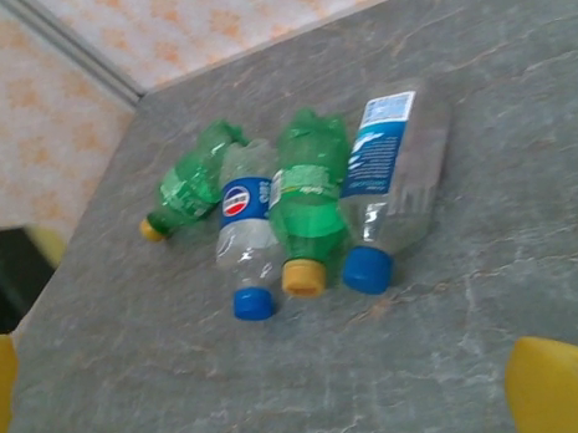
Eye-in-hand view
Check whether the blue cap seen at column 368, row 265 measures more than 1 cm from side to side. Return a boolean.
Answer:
True
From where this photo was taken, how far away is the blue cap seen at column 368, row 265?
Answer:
That's 30.9 cm.
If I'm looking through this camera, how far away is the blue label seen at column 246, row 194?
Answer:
Maybe 40.7 cm.
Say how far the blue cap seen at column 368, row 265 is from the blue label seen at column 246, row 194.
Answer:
About 13.4 cm, straight-line.
